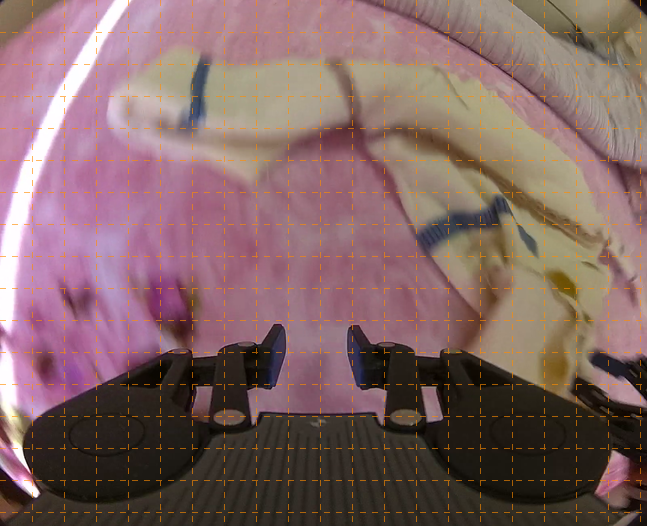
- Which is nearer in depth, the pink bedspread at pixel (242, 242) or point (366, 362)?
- point (366, 362)
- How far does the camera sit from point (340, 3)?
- 15.8 in
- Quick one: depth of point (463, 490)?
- 1.5 in
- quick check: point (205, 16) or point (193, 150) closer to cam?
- point (193, 150)
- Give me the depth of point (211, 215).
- 7.9 in
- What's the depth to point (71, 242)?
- 6.2 in
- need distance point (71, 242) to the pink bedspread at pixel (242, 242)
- 5.1 in
